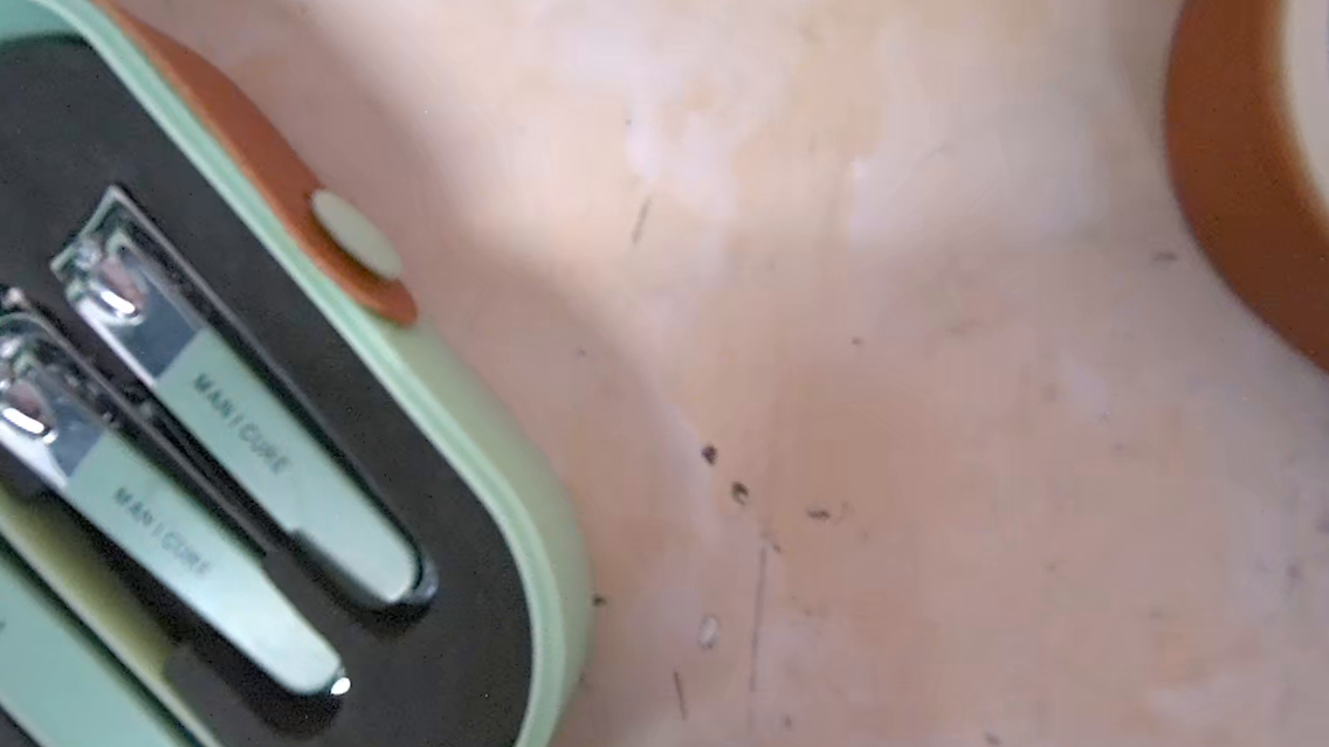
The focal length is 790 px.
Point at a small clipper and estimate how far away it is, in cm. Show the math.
Pixel: (122, 270)
Opposite edges: (82, 229), (397, 602)
Apparent size = √((397 - 82)² + (602 - 229)²) = 488 px
Real size ≈ 5.3 cm
Depth = focal length · real size / apparent size = 790 · 5.3 / 488 = 8.6 cm
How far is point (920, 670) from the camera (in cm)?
9.7
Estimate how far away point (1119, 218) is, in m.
0.09
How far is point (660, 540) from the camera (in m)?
0.10
